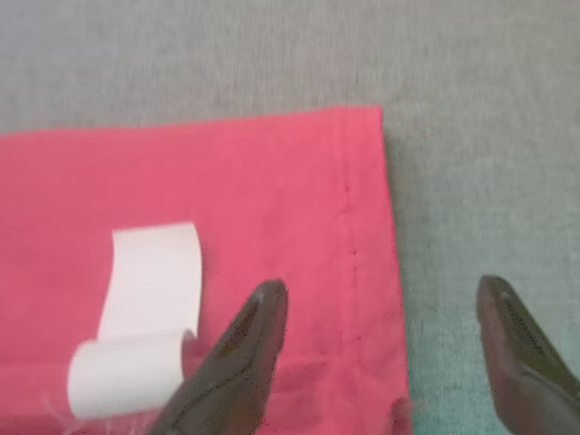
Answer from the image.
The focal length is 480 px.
> Estimate how far from the lens the spot at pixel (508, 346) is. Give it in cm. Return JSON.
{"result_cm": 8.4}
> Estimate how far from the lens the hem at (363, 256) is. Give it in cm. Return JSON.
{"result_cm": 13.2}
> Estimate how far from the lens the label at (144, 315) is. Give it in cm. Return JSON.
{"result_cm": 13.5}
> Estimate how far from the lens the spot at pixel (375, 35) is. Give it in cm. Return JSON.
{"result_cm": 19.4}
> Estimate how far from the lens the spot at pixel (181, 12) is. Give it in cm. Return JSON.
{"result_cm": 21.8}
> Estimate how far from the lens the spot at pixel (95, 76) is. Give it in cm. Return JSON.
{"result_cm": 20.6}
> Need depth of the spot at pixel (503, 234) from the camera. Give it in cm. Return JSON.
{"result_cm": 14.6}
> Where along the depth axis is the spot at pixel (66, 315), counting from the camera? Give it in cm. Return JSON.
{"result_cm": 14.3}
